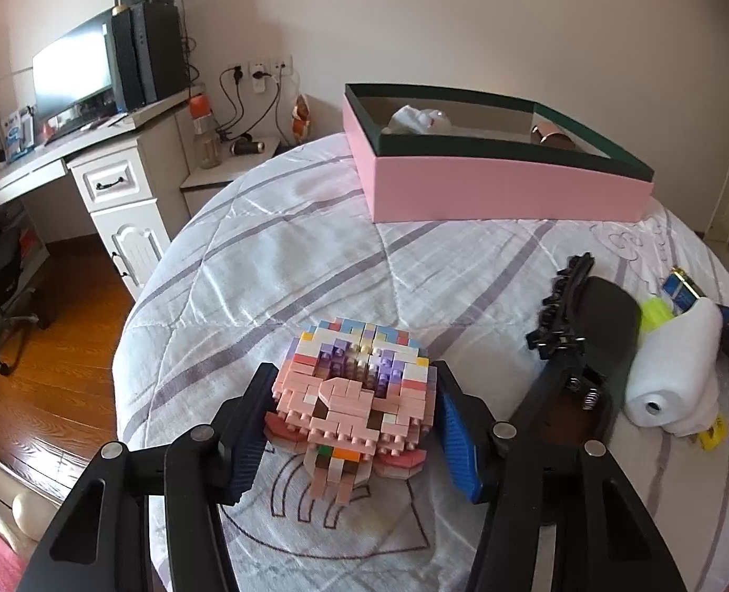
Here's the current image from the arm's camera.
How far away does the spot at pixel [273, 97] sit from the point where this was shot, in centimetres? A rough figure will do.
105 cm
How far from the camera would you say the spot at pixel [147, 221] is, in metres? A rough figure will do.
0.81 m
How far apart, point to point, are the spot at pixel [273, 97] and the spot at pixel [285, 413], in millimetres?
1299 mm
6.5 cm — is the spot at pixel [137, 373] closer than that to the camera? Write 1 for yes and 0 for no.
0
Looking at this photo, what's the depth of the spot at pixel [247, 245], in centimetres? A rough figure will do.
18 cm
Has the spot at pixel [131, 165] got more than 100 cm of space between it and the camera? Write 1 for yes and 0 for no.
0
